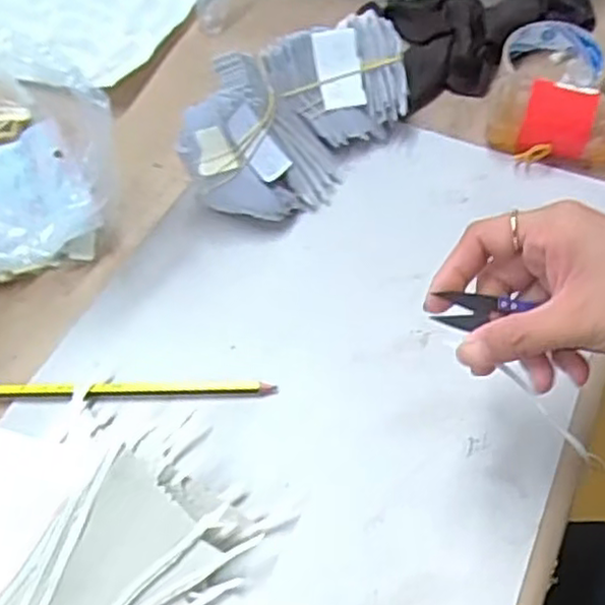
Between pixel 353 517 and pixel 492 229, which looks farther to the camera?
pixel 353 517

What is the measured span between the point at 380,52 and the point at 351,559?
36.2 centimetres

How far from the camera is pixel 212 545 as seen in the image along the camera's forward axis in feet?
1.165

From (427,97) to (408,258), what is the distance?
171 mm

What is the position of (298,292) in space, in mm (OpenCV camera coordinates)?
(-2, -6, 473)

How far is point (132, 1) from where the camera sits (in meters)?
0.657

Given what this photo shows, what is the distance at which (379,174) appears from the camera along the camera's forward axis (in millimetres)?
531

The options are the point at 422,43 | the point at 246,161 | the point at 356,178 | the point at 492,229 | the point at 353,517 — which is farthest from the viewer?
the point at 422,43

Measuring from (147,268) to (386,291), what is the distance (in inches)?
6.30

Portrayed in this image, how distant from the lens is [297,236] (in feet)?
1.631

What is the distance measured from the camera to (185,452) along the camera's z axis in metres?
0.395

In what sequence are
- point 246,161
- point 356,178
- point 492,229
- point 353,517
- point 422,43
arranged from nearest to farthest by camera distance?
point 492,229
point 353,517
point 246,161
point 356,178
point 422,43

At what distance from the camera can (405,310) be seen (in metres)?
0.458

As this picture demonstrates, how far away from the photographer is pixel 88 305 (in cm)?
46.2

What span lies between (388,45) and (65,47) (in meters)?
0.268

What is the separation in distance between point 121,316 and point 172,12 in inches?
11.96

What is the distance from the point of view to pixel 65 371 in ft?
1.407

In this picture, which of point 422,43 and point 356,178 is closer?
point 356,178

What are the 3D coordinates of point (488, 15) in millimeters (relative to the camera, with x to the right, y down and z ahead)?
(151, -231, 578)

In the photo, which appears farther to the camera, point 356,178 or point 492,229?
point 356,178

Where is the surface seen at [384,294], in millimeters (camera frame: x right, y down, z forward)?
(55, -5, 469)

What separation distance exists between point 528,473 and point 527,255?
13.6cm

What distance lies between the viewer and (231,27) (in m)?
0.630
